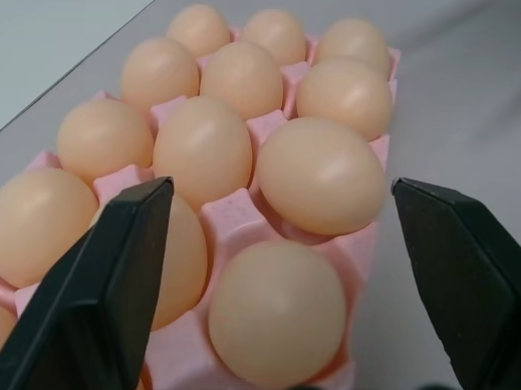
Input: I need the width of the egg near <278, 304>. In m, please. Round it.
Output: 0.04 m
